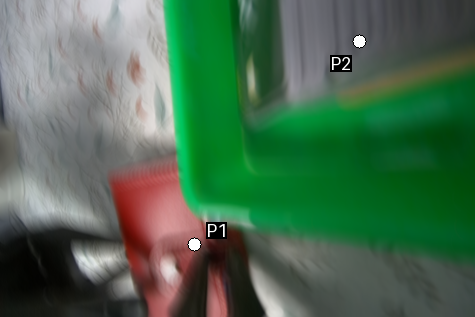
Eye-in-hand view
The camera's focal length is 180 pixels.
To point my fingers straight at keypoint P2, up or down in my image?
Up.
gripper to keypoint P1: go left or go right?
Left.
